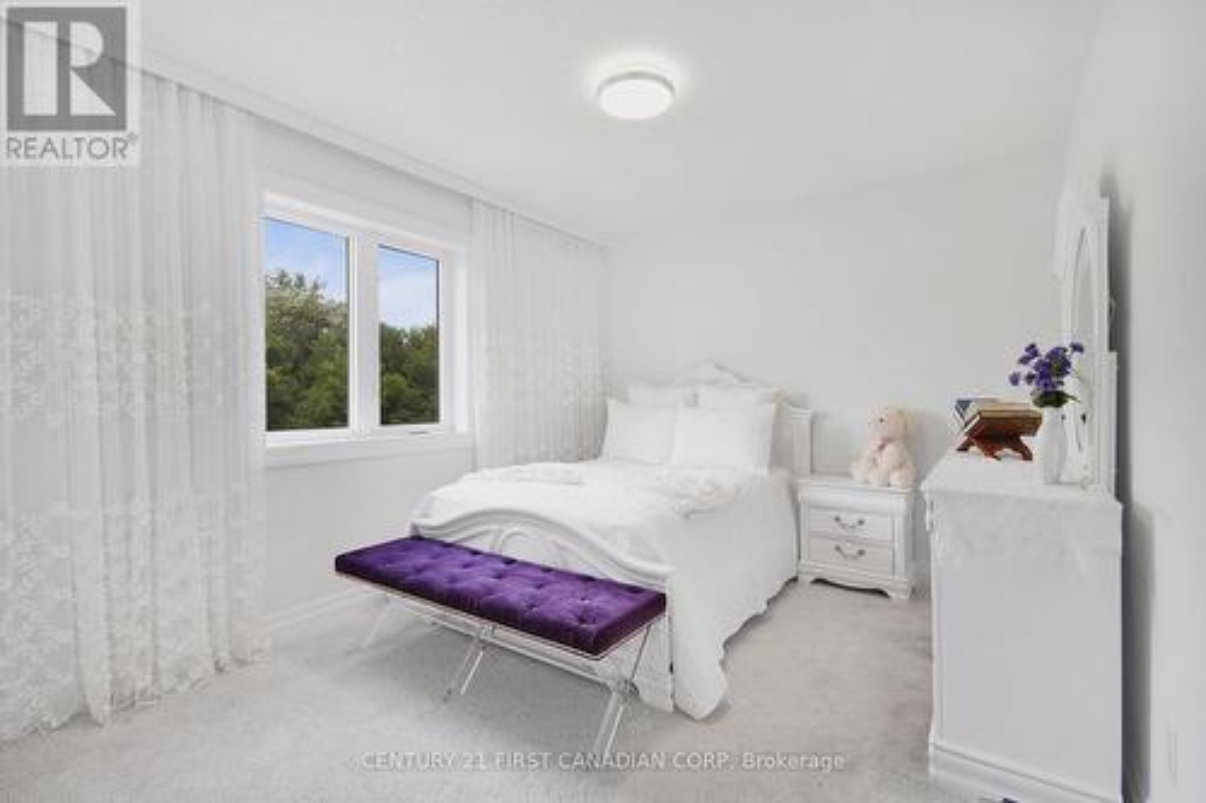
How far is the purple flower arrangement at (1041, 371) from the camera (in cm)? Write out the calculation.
Edge pixels: (1008, 377), (1074, 377)
Physical span ≈ 19.9 cm
Span in the image = 1074 - 1008 = 66 px
Focal length ≈ 570 px
Depth = focal length × physical span / span in the image = 570 × 19.9 / 66 = 171.9 cm
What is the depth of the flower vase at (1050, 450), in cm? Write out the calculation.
Edge pixels: (1051, 407), (1050, 483)
Physical span ≈ 22.6 cm
Span in the image = √((1051 - 1050)² + (483 - 407)²) = 76 px
Depth = focal length × physical span / span in the image = 570 × 22.6 / 76 = 169.5 cm
